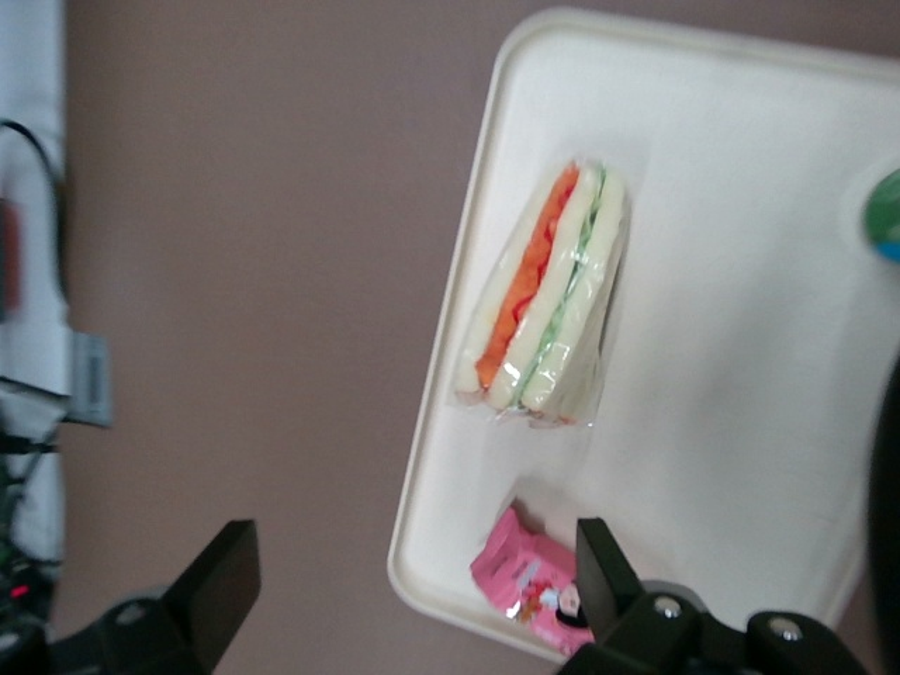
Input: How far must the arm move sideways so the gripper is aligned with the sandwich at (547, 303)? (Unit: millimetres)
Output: That's 52mm right.
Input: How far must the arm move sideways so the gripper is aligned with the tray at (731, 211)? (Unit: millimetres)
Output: That's 154mm right.
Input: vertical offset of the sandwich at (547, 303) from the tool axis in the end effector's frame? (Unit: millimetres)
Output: It's 56mm up.
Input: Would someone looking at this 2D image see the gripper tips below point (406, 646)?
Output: No.
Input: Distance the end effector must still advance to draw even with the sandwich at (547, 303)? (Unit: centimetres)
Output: 10.9cm.
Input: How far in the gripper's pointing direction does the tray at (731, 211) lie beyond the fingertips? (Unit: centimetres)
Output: 14.3cm from the fingertips.
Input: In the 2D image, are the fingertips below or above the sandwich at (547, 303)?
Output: The fingertips appear below the sandwich at (547, 303) in the 2D image.
